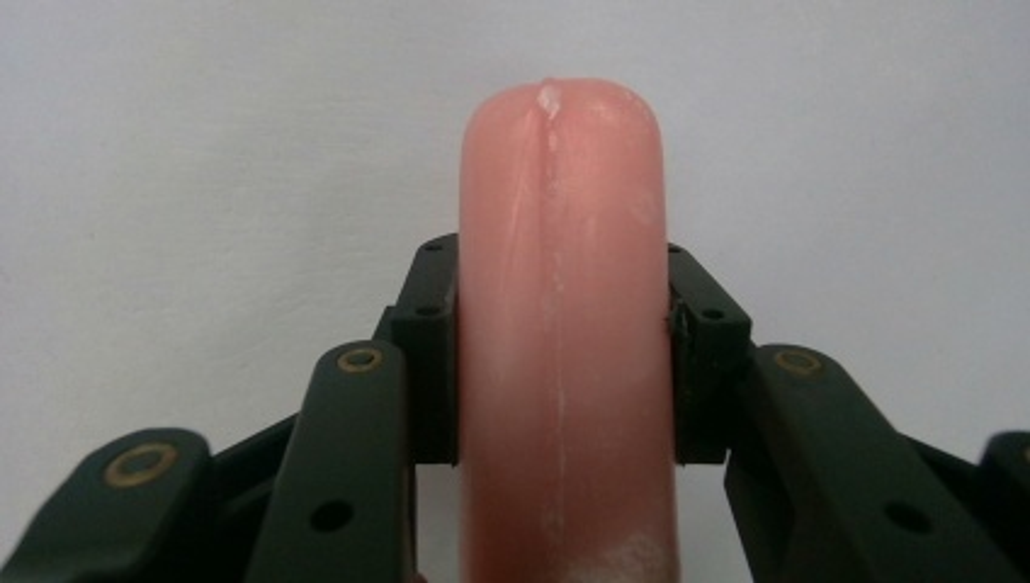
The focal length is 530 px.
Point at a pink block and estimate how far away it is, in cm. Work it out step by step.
Pixel: (562, 268)
Edges: (460, 334), (664, 330)
Size in the image = √((664 - 460)² + (334 - 330)²) = 204 px
Actual size ≈ 3.1 cm
Distance = focal length · actual size / size in the image = 530 · 3.1 / 204 = 8.1 cm
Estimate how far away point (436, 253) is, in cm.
10.1
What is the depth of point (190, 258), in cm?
11.9
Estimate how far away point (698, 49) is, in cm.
13.3
